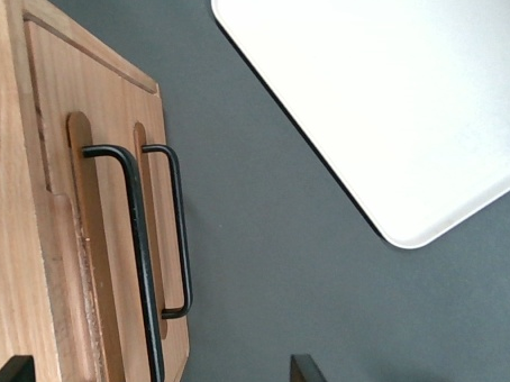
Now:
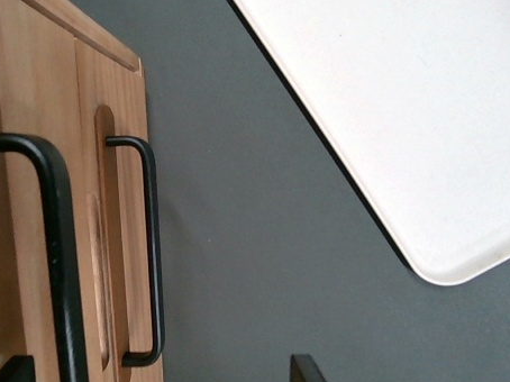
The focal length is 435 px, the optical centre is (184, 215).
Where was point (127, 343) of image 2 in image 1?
[164, 302]
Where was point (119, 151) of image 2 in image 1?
[150, 156]
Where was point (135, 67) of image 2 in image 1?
[154, 91]
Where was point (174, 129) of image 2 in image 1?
[187, 137]
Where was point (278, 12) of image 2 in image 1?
[263, 41]
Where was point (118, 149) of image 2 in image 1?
[149, 155]
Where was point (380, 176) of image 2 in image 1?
[353, 165]
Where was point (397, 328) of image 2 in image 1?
[375, 286]
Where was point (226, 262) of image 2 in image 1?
[234, 242]
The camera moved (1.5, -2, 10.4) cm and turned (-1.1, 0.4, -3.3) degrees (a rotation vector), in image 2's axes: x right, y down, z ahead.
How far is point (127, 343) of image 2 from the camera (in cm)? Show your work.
Match in image 1: (164, 302)
Lens distortion: small
Corrected for the turn = (164, 302) rotated by (1.1, -0.4, 3.3) degrees = (156, 292)
Shift in y = 292 - 343 = -51 px
Pixels from centre = 292 - 215 = 77 px
Depth = (focal length × move down - pixels from centre × move ahead) / shift = (435 × (-2) - 77 × 10.4) / (-51) = (-870 - 800.8) / (-51) = -1670.8 / (-51) = 32.8 cm
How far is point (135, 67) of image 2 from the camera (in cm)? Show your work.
Match in image 1: (154, 91)
Lens distortion: small
Corrected for the turn = (154, 91) rotated by (1.1, -0.4, 3.3) degrees = (158, 80)
Shift in x = 158 - 135 = 23 px
Pixels from centre = 158 - 184 = -26 px
Depth = (focal length × move right - pixels from centre × move ahead) / shift = (435 × 1.5 - (-26) × 10.4) / 23 = (652.5 - (-270.4)) / 23 = 922.9 / 23 = 40.1 cm
